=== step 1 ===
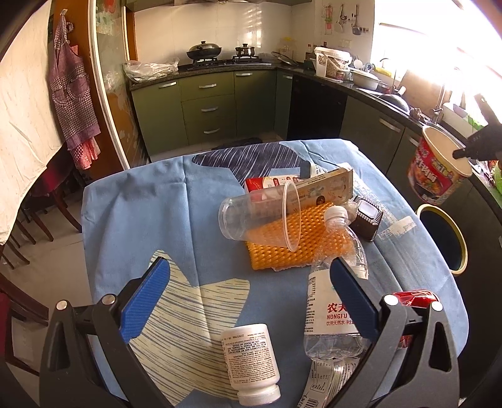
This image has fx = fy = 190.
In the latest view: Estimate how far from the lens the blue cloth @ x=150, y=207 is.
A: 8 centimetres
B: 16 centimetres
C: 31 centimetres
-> C
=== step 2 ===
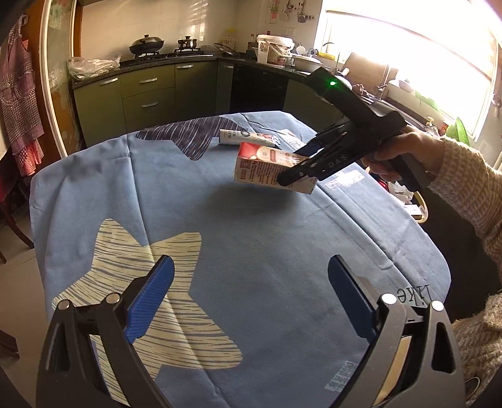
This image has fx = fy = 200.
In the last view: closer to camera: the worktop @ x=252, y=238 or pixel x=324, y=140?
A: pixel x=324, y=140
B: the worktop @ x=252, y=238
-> B
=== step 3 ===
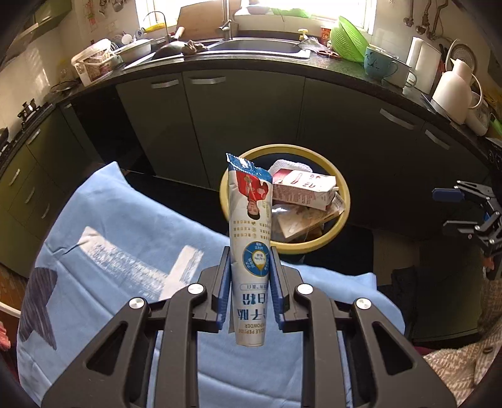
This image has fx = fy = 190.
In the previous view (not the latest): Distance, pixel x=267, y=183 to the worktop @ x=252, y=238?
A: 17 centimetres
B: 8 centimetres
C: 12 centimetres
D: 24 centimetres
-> B
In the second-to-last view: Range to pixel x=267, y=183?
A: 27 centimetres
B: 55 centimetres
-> A
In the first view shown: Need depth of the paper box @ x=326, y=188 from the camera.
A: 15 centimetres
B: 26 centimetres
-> B
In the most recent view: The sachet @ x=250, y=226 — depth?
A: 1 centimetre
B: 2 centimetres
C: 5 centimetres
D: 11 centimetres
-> D
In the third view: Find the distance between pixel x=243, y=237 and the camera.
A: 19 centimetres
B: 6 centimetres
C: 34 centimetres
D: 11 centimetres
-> D
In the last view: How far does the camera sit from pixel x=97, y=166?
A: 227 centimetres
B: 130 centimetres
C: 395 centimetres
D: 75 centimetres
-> B
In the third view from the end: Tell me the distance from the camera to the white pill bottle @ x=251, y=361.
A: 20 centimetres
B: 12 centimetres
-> B
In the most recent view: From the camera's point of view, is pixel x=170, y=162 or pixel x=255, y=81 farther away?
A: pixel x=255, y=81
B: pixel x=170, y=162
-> B
